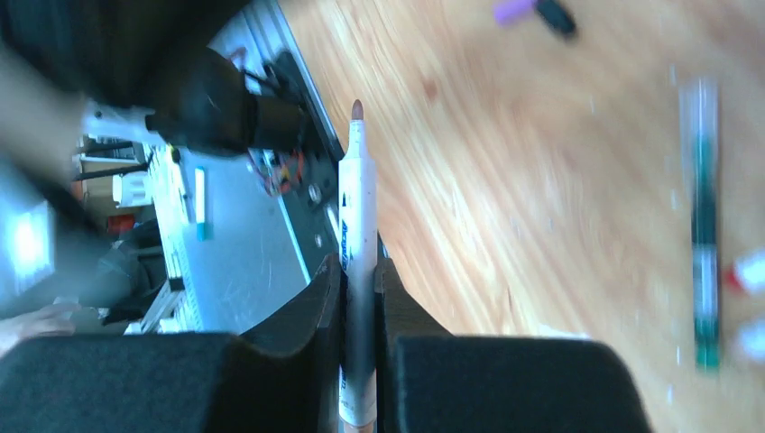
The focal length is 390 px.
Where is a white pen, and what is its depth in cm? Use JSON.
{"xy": [357, 170], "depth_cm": 12.0}
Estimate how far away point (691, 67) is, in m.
0.196
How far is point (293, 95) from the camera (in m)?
0.440
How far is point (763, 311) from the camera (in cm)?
17.9
